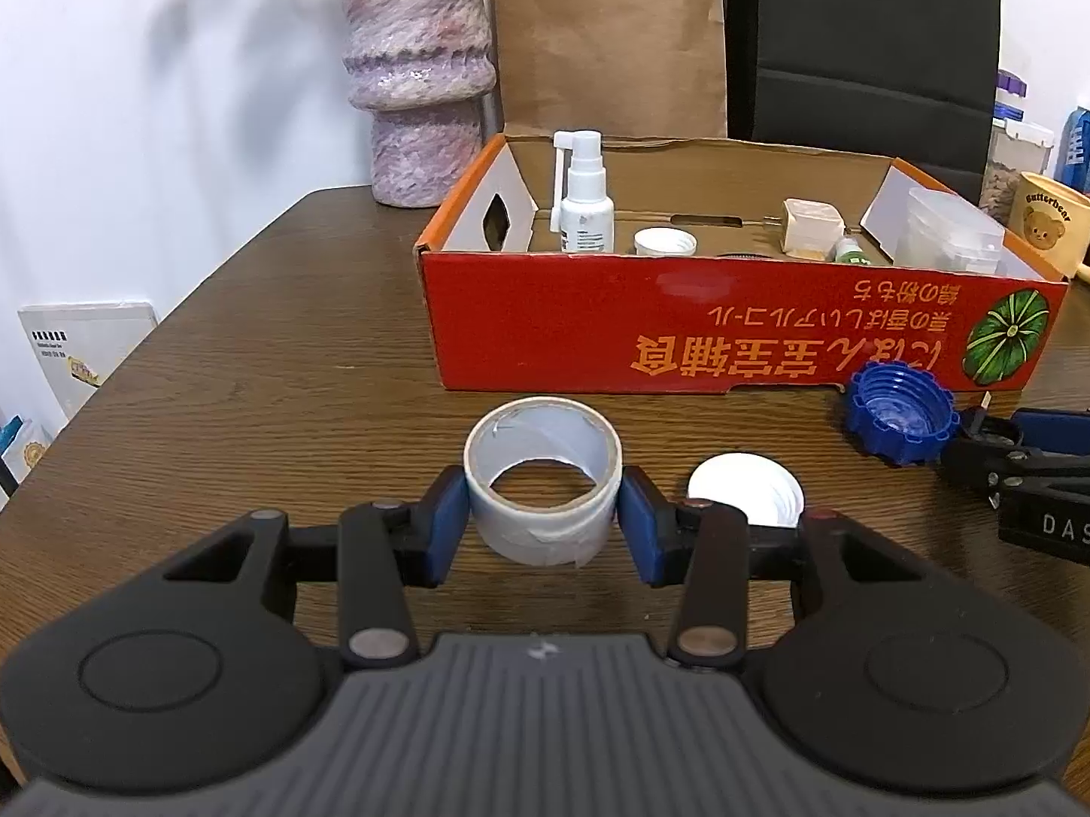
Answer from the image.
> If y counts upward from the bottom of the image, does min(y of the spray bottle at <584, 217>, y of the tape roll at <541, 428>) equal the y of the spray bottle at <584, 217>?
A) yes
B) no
B
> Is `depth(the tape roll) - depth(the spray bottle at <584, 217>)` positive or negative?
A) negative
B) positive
A
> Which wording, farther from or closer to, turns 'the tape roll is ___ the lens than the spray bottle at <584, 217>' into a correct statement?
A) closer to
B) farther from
A
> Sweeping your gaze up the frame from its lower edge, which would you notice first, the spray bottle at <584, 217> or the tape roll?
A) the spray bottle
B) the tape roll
B
